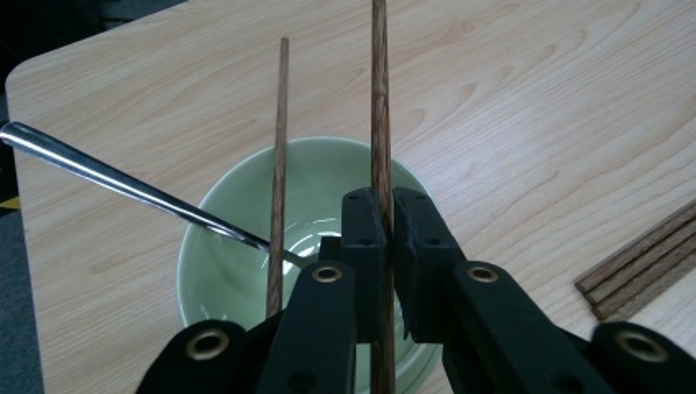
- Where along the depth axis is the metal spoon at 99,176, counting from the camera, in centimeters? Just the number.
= 14.6
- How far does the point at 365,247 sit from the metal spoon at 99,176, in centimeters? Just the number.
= 12.7
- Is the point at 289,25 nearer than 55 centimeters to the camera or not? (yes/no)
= Yes.
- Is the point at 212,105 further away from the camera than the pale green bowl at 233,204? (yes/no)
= Yes.
